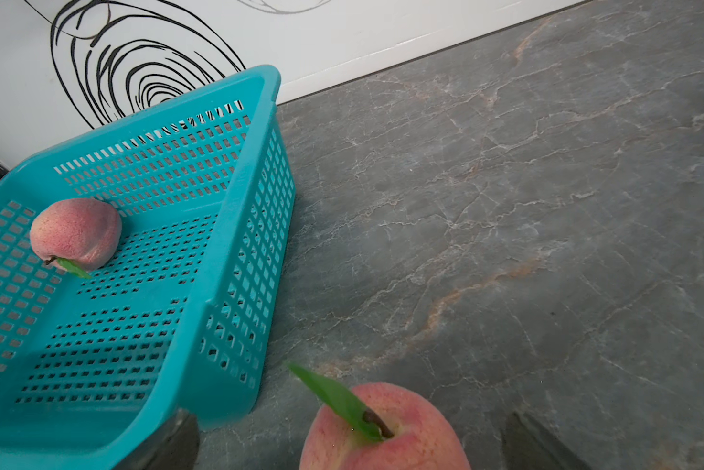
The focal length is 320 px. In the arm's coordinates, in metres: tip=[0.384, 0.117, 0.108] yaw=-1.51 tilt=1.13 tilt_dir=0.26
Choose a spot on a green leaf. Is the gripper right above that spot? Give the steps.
Green leaf: at (69, 265)
Where the gripper would land: (404, 412)
Gap right in the image ≈ -0.343 m
Gap up in the image ≈ 0.131 m
Image right, in the arm's axes = (cos(yaw), sin(yaw)) = (cos(-1.51), sin(-1.51)) = (0.061, -0.998)
Image up, in the arm's axes = (-sin(yaw), cos(yaw)) = (0.998, 0.061)
Move = gap right · image right + gap up · image up = -0.343 · (0.061, -0.998) + 0.131 · (0.998, 0.061) = (0.110, 0.350) m
Goal = tip + move = (0.384, 0.117) + (0.110, 0.350) = (0.494, 0.467) m
Length of the move = √(0.110² + 0.350²) = 0.367 m
Lined up (within 0.02 m)? 0.367 ≥ 0.02, so no
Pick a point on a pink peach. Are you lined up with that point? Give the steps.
Pink peach: at (76, 231)
Where the gripper would land: (404, 412)
Gap right in the image ≈ -0.325 m
Gap up in the image ≈ 0.156 m
Image right, in the arm's axes = (cos(yaw), sin(yaw)) = (cos(-1.51), sin(-1.51)) = (0.061, -0.998)
Image up, in the arm's axes = (-sin(yaw), cos(yaw)) = (0.998, 0.061)
Move = gap right · image right + gap up · image up = -0.325 · (0.061, -0.998) + 0.156 · (0.998, 0.061) = (0.136, 0.334) m
Goal = tip + move = (0.384, 0.117) + (0.136, 0.334) = (0.520, 0.451) m
Length of the move = √(0.136² + 0.334²) = 0.361 m
Lined up (within 0.02 m)? 0.361 ≥ 0.02, so no
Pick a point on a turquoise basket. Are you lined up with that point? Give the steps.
Turquoise basket: at (50, 365)
Where the gripper would land: (404, 412)
Gap right in the image ≈ -0.352 m
Gap up in the image ≈ 0.048 m
Image right, in the arm's axes = (cos(yaw), sin(yaw)) = (cos(-1.51), sin(-1.51)) = (0.061, -0.998)
Image up, in the arm's axes = (-sin(yaw), cos(yaw)) = (0.998, 0.061)
Move = gap right · image right + gap up · image up = -0.352 · (0.061, -0.998) + 0.048 · (0.998, 0.061) = (0.026, 0.354) m
Goal = tip + move = (0.384, 0.117) + (0.026, 0.354) = (0.410, 0.471) m
Length of the move = √(0.026² + 0.354²) = 0.355 m
Lined up (within 0.02 m)? 0.355 ≥ 0.02, so no
